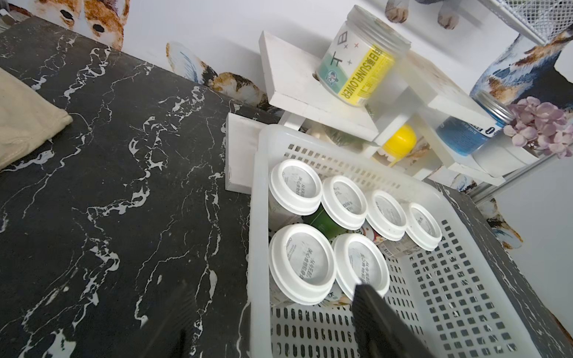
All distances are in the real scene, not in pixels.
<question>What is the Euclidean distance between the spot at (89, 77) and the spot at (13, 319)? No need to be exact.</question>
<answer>Around 0.30 metres.</answer>
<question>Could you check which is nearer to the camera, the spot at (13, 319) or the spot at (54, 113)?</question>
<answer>The spot at (13, 319) is closest.</answer>
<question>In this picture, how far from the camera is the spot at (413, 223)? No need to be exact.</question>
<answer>Close to 0.38 metres.</answer>
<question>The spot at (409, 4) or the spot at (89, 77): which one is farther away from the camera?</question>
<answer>My answer is the spot at (409, 4).</answer>
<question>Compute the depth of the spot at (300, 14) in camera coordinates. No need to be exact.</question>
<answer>Roughly 0.41 metres.</answer>
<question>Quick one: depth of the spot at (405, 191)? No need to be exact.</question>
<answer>Maybe 0.42 metres.</answer>
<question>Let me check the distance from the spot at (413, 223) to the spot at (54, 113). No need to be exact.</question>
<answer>Looks like 0.49 metres.</answer>
